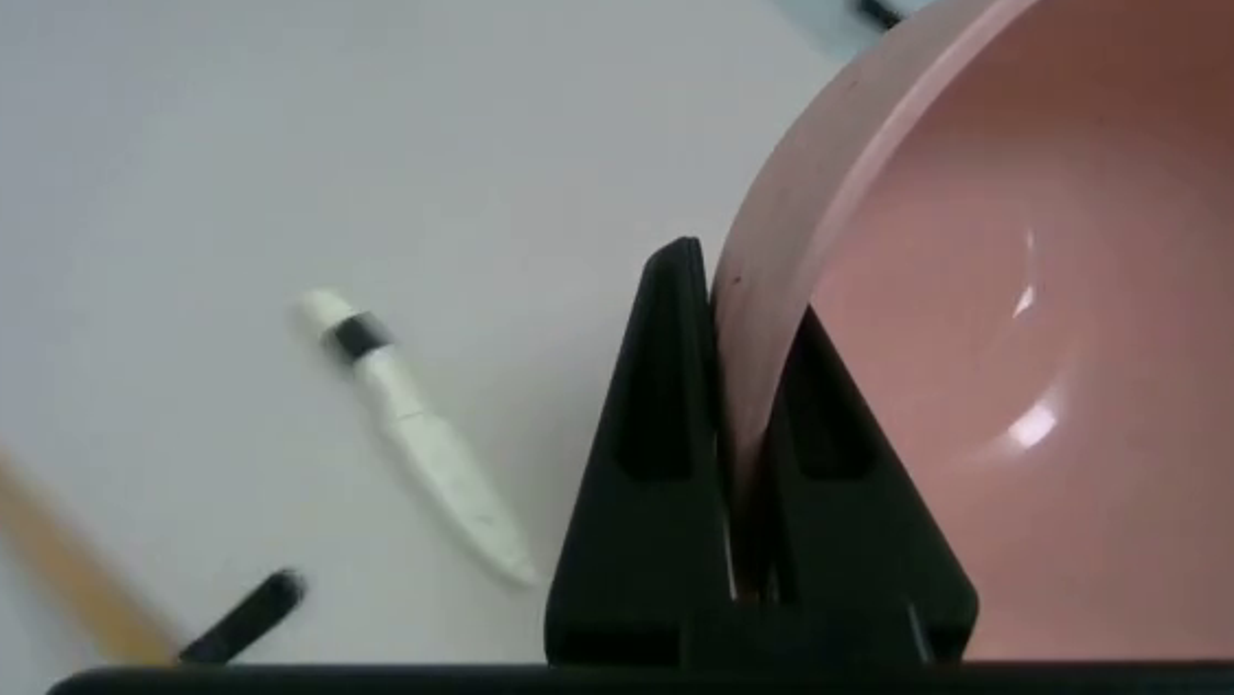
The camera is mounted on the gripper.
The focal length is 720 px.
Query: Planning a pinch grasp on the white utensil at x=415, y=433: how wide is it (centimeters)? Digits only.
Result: 3.0
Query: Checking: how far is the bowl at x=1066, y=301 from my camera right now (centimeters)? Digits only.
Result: 15.6
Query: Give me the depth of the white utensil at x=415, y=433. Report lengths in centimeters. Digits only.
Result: 38.1
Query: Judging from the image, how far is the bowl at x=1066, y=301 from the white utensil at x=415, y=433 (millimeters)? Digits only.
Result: 322
